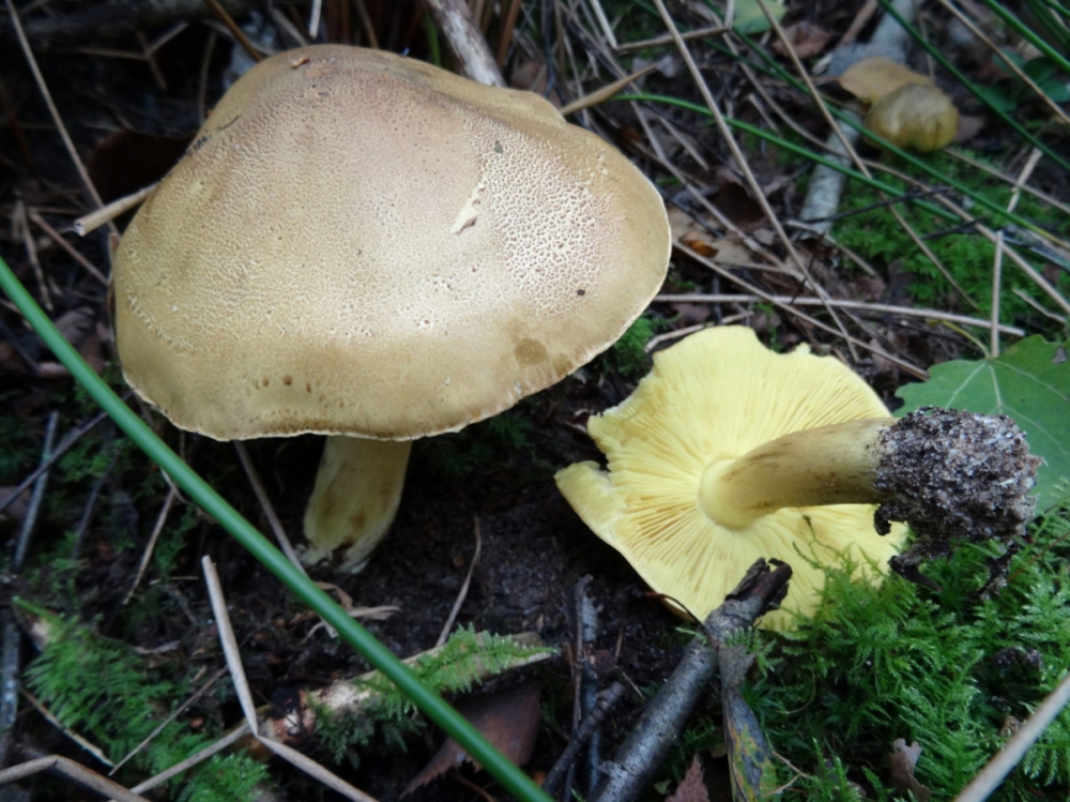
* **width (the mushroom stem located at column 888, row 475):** 17mm
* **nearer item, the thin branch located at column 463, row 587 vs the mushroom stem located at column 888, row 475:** the mushroom stem
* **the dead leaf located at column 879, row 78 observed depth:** 259mm
